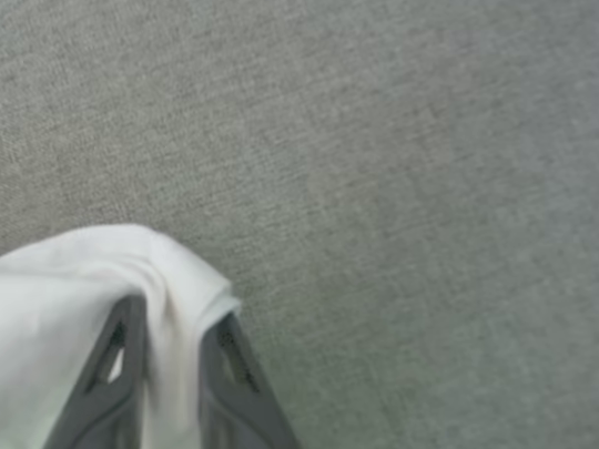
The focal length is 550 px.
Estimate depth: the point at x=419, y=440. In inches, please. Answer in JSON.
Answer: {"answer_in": 5.1}
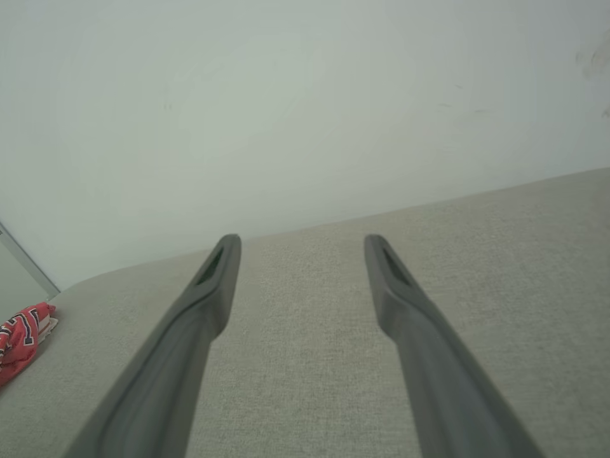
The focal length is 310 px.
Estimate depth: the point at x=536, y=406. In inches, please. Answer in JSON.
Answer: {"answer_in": 7.5}
